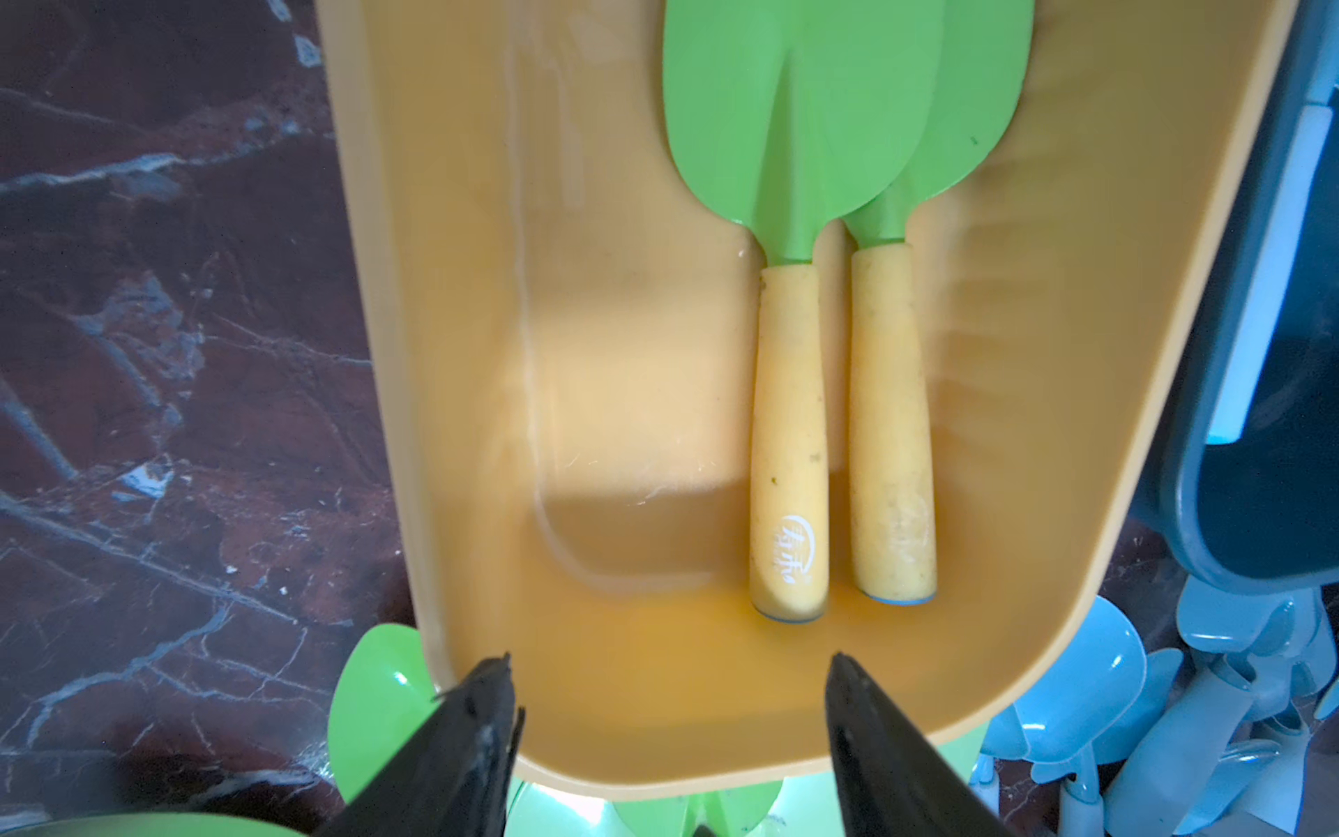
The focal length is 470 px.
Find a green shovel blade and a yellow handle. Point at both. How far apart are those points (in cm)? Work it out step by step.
Green shovel blade: pixel (797, 82), depth: about 12.1 cm
Yellow handle: pixel (788, 480), depth: about 13.6 cm
Gap across the image: about 9.8 cm
Depth gap = 13.6 - 12.1 = 1.5 cm
Straight-line distance = sqrt(gap across the image^2 + depth gap^2) = sqrt(9.8^2 + 1.5^2) = 9.9 cm
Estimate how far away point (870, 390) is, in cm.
14.3
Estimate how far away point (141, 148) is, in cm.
11.5
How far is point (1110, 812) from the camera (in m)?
0.258
